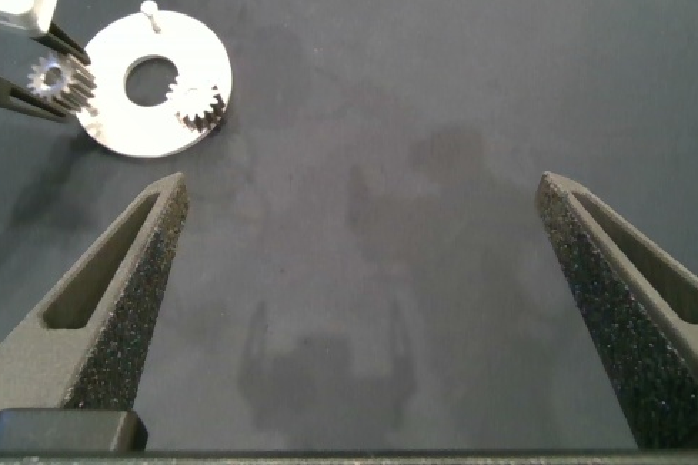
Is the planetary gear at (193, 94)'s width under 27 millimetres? Nope
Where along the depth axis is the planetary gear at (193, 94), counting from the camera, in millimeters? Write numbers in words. Three hundred ninety-one millimetres
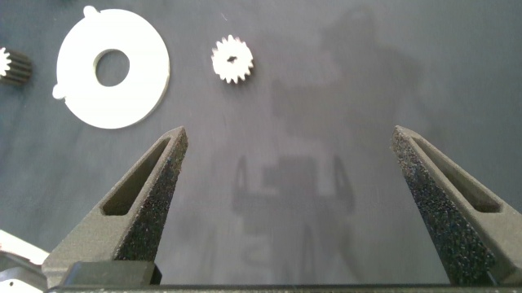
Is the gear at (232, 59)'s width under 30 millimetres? Nope
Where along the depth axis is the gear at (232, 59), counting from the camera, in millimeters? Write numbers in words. Two hundred eighty-five millimetres
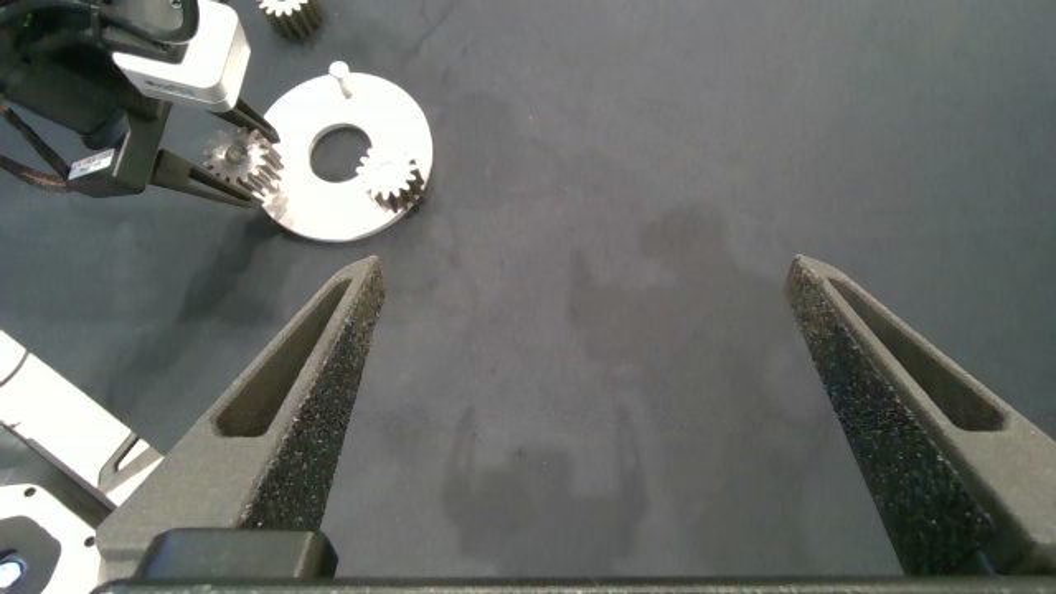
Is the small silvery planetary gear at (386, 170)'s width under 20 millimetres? Nope
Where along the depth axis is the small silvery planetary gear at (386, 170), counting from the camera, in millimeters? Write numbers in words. Three hundred ninety-four millimetres
